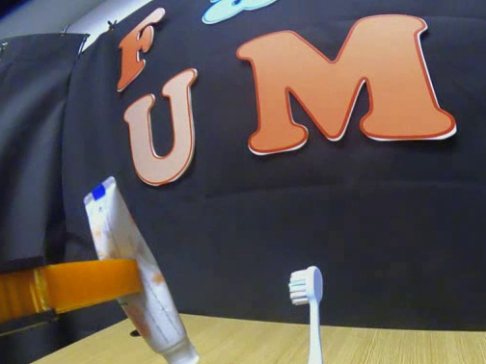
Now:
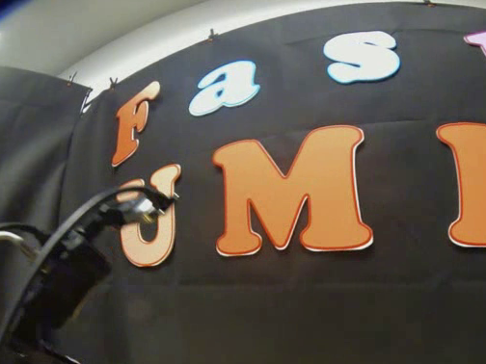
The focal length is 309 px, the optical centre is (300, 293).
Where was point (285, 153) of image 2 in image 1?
[330, 40]
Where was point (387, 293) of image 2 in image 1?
[475, 197]
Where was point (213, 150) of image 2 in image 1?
[236, 47]
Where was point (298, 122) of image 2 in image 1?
[340, 14]
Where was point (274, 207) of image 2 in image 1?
[322, 93]
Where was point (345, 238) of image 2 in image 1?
[420, 125]
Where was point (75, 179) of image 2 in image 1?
[77, 112]
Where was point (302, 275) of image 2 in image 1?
[365, 172]
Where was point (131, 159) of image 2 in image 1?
[138, 79]
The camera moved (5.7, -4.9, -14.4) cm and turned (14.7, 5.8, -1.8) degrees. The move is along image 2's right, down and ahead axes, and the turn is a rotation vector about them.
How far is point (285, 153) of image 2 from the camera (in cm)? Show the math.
Same point in image 1: (330, 40)
Lens distortion: too large to triangulate
Depth by eye ≈ 62.5 cm
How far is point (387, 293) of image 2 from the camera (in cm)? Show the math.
Same point in image 1: (475, 197)
Lens distortion: too large to triangulate
Depth by eye ≈ 59.6 cm
